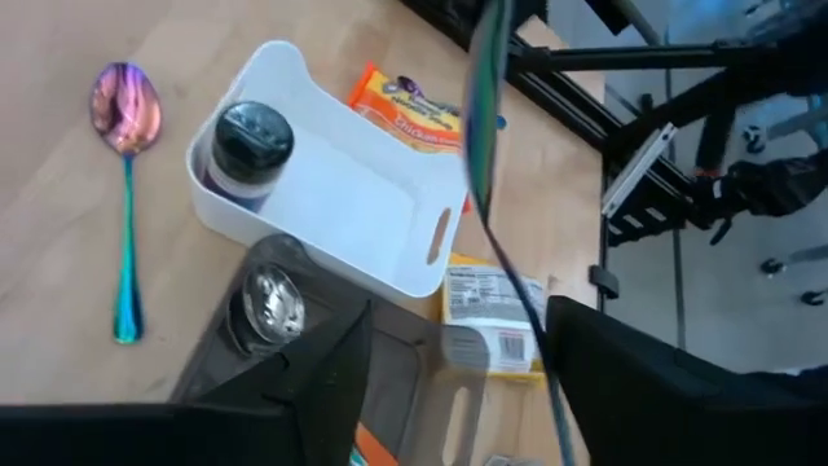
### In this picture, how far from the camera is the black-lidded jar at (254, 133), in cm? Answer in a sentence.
I'd estimate 24.0 cm.

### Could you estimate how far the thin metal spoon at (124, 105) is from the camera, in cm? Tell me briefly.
Somewhere near 29.7 cm.

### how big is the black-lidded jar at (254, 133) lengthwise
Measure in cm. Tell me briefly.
around 6.2 cm

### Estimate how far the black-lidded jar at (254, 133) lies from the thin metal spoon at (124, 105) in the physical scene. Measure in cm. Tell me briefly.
Around 13.3 cm.

